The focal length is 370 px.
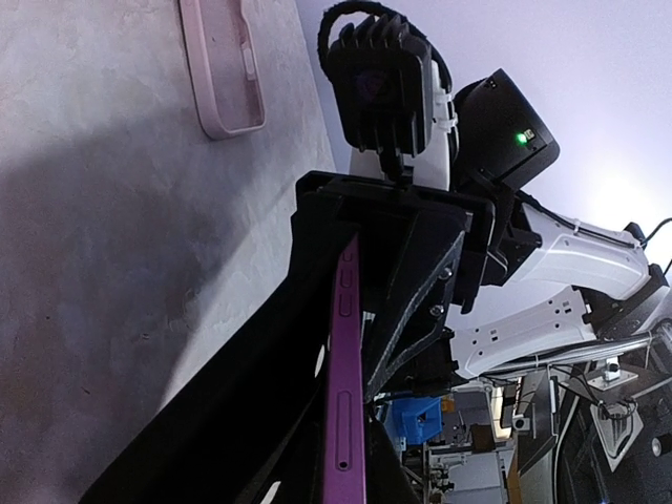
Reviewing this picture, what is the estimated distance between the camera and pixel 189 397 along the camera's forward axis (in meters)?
0.071

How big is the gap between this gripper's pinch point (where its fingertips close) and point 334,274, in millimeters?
50

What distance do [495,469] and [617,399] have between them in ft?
11.064

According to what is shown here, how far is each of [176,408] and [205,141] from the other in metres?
0.164

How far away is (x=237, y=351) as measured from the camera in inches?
3.34

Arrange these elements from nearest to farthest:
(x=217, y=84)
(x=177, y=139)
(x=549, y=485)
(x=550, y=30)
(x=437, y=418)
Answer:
(x=177, y=139) → (x=217, y=84) → (x=550, y=30) → (x=437, y=418) → (x=549, y=485)

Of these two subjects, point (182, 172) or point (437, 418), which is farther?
point (437, 418)

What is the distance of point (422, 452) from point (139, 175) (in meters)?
3.803

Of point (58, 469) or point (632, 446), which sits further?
point (632, 446)

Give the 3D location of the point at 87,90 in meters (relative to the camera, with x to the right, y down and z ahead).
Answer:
(-0.094, -0.061, 0.108)

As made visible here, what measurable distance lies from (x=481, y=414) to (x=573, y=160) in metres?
3.677

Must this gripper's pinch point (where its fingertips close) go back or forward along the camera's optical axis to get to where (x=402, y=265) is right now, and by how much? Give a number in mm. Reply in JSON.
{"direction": "forward", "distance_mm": 43}

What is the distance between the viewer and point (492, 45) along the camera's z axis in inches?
18.79

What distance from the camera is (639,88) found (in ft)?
1.471

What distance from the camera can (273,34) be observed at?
323 mm

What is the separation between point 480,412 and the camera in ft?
11.519

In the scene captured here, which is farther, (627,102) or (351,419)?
(627,102)

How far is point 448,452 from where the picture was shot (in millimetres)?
3207

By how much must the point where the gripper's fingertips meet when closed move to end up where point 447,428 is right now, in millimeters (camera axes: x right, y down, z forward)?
(1180, 1829, 3453)

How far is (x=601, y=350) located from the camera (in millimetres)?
718

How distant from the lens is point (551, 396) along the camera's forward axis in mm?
684

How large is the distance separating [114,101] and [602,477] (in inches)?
195.30

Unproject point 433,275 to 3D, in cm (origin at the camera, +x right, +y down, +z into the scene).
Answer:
(3.6, 0.8, 13.5)

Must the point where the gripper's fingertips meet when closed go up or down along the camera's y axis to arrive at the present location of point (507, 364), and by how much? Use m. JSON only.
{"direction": "down", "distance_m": 0.209}

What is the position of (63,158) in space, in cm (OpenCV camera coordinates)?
(-9.2, -3.2, 9.9)

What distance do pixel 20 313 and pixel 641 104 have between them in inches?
30.85

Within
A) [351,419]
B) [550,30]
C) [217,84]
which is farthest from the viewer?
[550,30]
